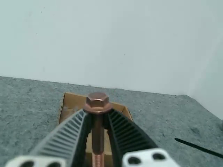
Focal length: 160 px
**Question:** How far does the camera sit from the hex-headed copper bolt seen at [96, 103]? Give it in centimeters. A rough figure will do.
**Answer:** 11 centimeters.

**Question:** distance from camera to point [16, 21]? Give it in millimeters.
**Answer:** 376 millimeters.

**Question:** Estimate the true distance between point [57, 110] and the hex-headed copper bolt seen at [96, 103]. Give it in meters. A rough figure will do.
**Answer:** 0.28 meters.

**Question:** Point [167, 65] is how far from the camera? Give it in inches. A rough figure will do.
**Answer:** 24 inches.

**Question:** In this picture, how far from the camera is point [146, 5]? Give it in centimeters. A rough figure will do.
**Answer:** 47 centimeters.

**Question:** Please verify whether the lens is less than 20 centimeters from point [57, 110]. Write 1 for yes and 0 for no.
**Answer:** 0

